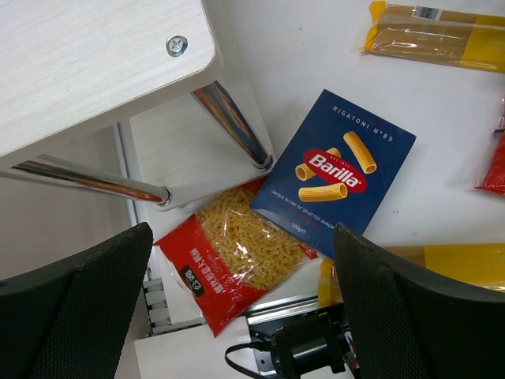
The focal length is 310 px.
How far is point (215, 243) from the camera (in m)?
0.461
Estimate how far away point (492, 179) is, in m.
0.402
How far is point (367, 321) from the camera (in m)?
0.100
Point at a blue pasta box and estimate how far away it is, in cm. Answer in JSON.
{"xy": [332, 177], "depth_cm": 39.2}
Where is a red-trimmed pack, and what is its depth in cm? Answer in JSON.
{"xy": [229, 254], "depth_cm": 45.4}
